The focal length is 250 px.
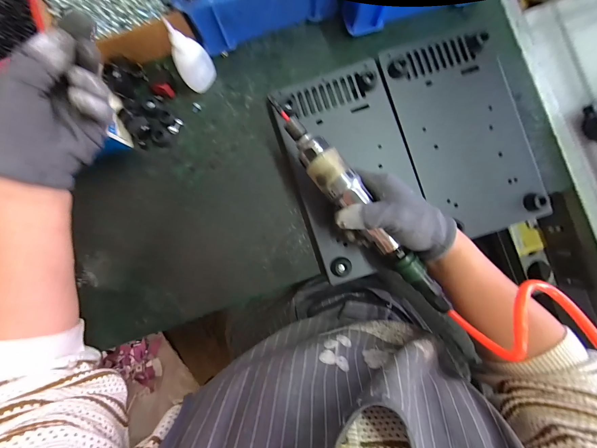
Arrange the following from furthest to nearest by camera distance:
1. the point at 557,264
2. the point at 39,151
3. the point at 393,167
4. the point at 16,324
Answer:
the point at 557,264, the point at 393,167, the point at 16,324, the point at 39,151

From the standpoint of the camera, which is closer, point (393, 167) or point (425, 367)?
point (425, 367)

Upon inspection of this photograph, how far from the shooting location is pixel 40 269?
22.5 centimetres

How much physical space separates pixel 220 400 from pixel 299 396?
67 mm

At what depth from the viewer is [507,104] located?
33.3cm

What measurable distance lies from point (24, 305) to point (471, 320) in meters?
0.425

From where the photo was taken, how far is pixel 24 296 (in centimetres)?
22.2

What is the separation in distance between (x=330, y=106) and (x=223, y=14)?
16.2 centimetres

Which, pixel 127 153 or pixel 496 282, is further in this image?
pixel 127 153

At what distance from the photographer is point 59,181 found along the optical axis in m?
0.220

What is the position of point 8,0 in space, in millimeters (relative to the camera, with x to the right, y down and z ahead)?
(-341, -263, 298)

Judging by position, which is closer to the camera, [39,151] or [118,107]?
[39,151]

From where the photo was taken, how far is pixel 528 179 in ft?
1.056

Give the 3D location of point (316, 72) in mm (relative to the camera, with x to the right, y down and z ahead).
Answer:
(26, -211, 355)

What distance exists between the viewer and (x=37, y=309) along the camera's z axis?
23.1 centimetres

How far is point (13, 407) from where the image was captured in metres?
0.198

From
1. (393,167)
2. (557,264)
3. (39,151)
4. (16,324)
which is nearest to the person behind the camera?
(39,151)

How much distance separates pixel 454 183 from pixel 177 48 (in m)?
0.372

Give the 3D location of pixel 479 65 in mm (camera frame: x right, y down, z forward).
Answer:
(238, -209, 334)

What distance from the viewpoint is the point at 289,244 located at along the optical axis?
1.124 ft

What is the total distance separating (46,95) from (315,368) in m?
0.322

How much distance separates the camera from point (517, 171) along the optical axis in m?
0.325

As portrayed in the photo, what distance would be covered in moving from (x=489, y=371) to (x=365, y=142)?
0.309 meters
